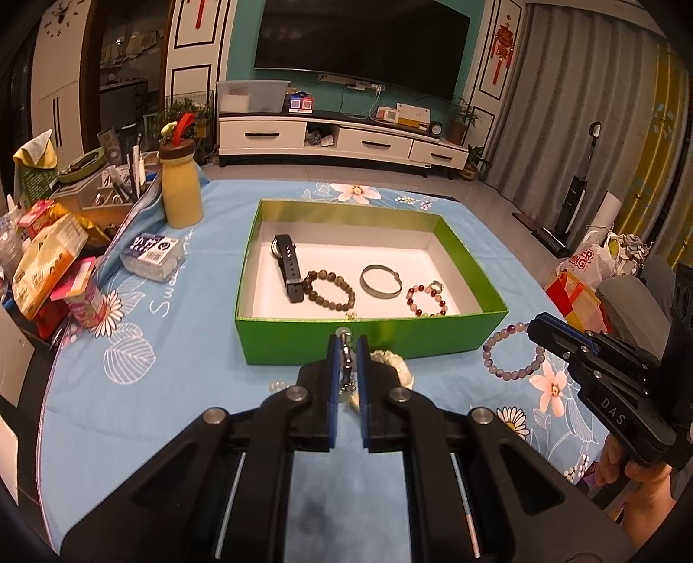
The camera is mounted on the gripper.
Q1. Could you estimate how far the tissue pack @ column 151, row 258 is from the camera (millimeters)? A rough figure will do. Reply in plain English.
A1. The camera's distance to the tissue pack @ column 151, row 258 comes out to 276 mm.

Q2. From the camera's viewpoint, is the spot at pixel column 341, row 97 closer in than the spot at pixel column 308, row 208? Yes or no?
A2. No

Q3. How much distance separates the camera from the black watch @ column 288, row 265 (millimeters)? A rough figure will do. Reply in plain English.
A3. The z-distance from the camera to the black watch @ column 288, row 265 is 321 mm.

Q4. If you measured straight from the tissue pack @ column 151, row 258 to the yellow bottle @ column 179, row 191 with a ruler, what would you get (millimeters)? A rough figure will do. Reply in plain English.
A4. A straight line from the tissue pack @ column 151, row 258 to the yellow bottle @ column 179, row 191 would be 133 mm long.

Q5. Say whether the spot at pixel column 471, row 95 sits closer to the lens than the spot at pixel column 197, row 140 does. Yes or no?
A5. No

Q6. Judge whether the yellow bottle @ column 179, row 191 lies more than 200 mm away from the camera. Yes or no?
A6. Yes

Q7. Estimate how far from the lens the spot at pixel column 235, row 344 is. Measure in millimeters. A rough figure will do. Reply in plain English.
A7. From where the picture was taken, the spot at pixel column 235, row 344 is about 256 mm away.

